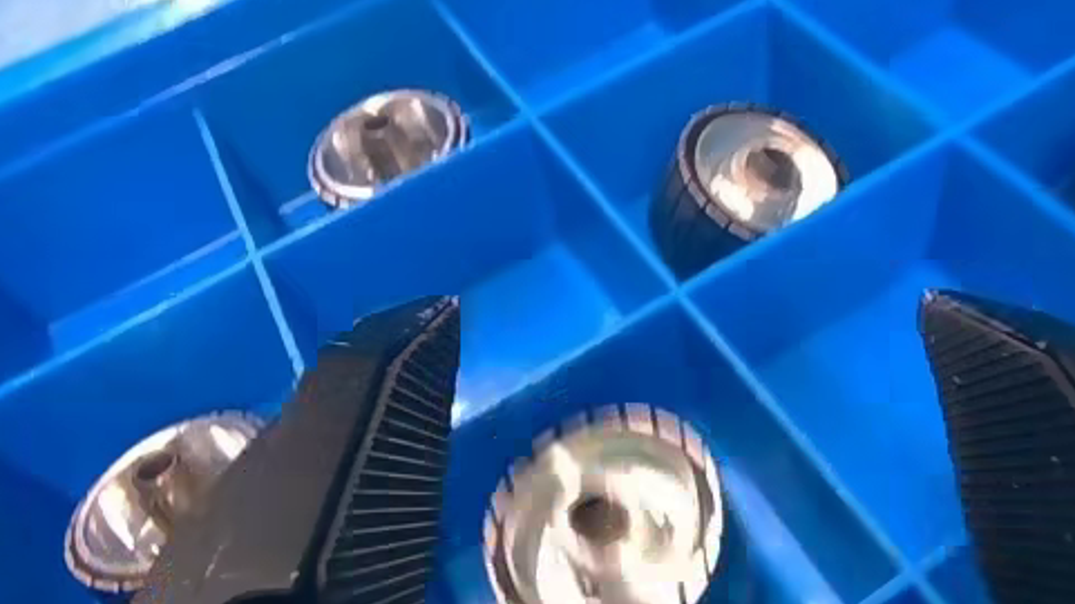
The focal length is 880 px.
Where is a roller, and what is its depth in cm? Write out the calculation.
Position in the image: (604, 529)
Edges: (483, 539), (740, 539)
Span in the image = 740 − 483 = 257 px
Physical span ≈ 3.8 cm
Depth = focal length × physical span / span in the image = 880 × 3.8 / 257 = 13.0 cm
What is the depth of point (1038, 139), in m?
0.164
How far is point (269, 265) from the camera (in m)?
0.155
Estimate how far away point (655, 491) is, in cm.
13.1
